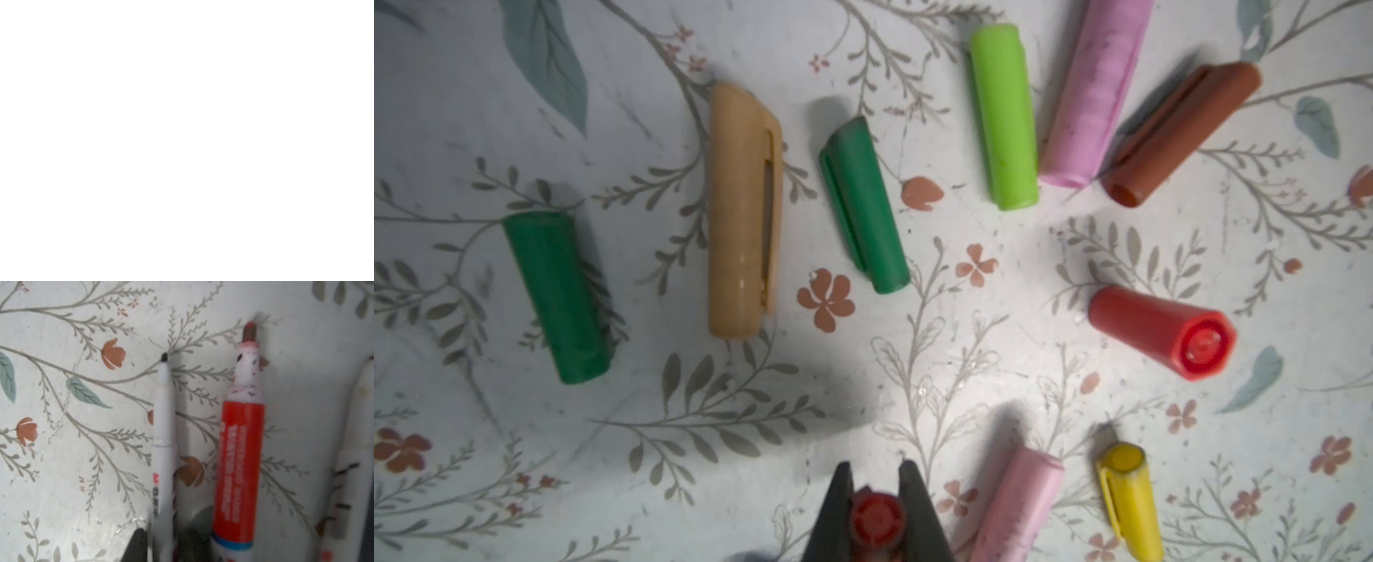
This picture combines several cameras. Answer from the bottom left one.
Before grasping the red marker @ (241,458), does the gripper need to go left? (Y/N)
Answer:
N
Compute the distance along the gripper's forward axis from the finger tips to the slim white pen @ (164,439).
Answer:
0.6 in
